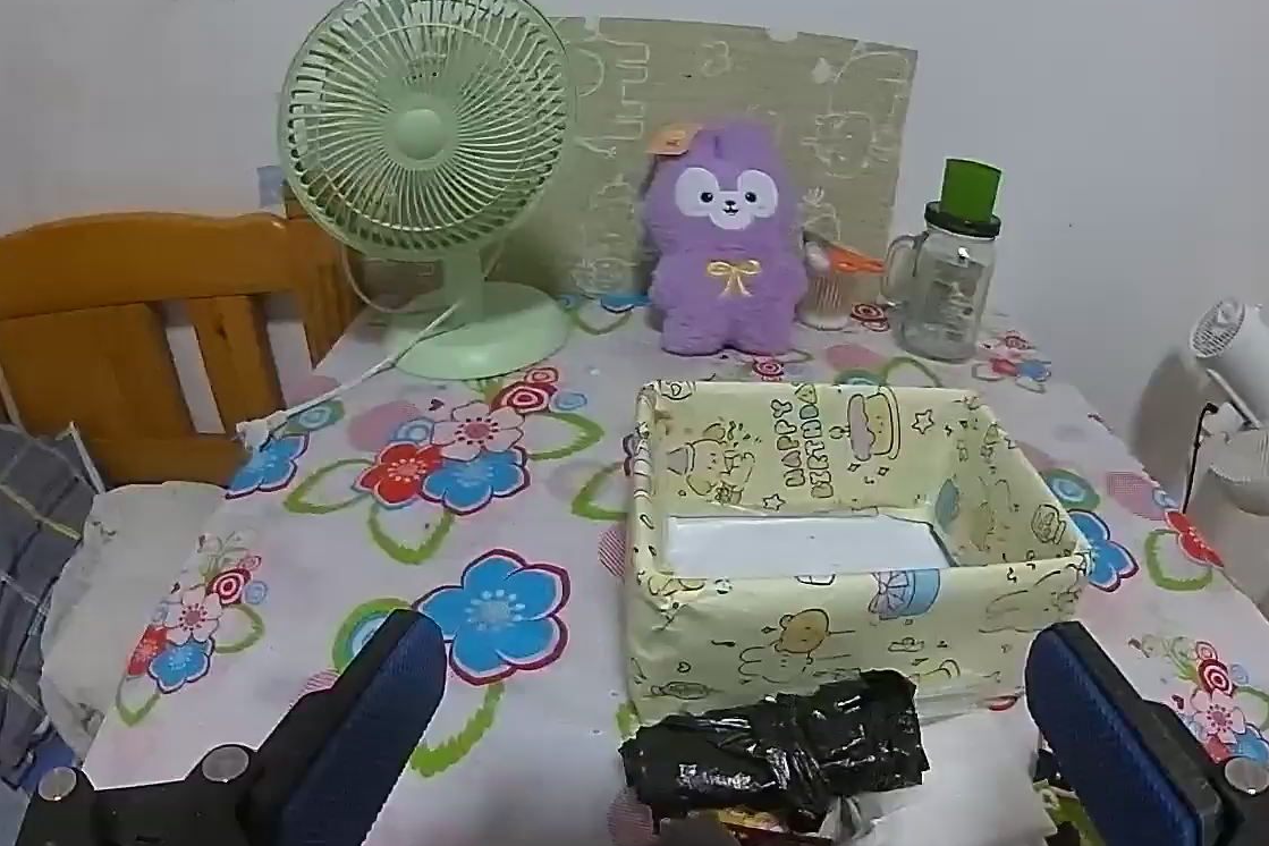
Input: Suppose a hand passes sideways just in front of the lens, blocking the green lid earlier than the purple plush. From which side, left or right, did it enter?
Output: right
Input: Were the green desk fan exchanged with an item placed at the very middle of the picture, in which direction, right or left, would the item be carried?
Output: left
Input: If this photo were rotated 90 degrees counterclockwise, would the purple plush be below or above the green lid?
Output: below
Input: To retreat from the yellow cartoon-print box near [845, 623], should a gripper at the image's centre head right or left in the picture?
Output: left
